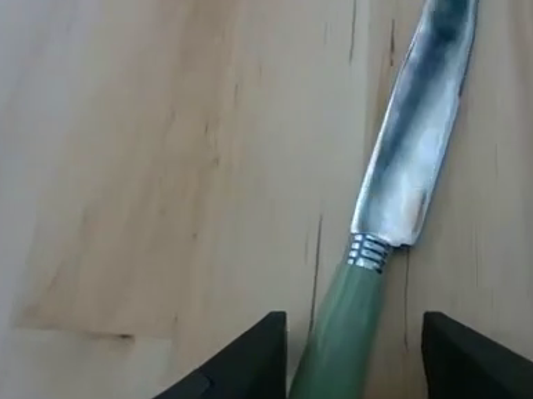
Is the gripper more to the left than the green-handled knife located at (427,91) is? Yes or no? yes
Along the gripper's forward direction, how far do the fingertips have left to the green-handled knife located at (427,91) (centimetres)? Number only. 3.4
